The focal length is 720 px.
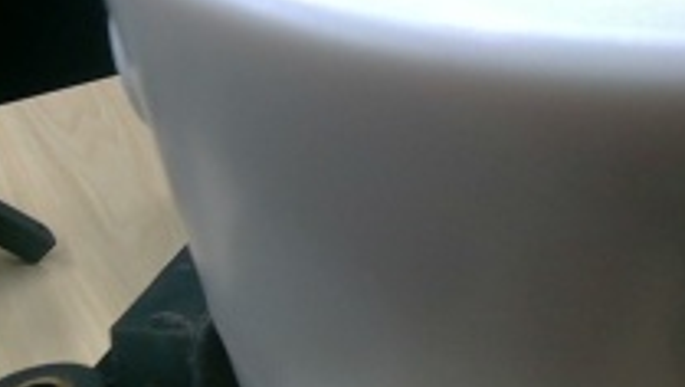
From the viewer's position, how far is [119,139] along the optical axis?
0.50m

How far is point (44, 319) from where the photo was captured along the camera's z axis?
0.37 m

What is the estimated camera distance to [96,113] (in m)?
0.52

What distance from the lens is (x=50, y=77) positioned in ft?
4.60

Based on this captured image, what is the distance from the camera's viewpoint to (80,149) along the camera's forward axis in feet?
1.60
